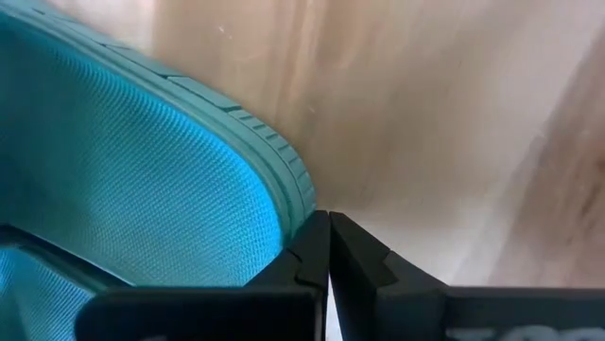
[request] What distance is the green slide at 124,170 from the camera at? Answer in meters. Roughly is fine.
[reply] 0.12 meters, roughly.
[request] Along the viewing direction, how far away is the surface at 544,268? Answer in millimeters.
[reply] 103 millimeters from the camera.
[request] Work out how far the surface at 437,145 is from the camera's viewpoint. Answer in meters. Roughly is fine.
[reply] 0.10 meters from the camera.
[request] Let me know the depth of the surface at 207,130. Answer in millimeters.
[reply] It's about 105 millimeters away.
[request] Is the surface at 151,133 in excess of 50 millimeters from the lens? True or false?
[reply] true
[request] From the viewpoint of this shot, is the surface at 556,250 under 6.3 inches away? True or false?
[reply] true
